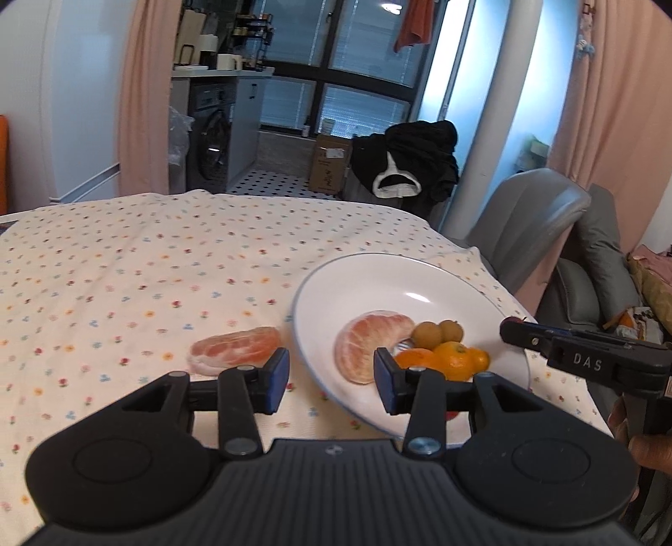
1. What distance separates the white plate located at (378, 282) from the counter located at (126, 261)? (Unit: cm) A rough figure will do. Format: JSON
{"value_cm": 26}
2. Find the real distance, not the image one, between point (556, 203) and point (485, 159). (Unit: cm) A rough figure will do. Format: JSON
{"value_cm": 39}
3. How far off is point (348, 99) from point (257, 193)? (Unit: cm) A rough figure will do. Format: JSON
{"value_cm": 116}
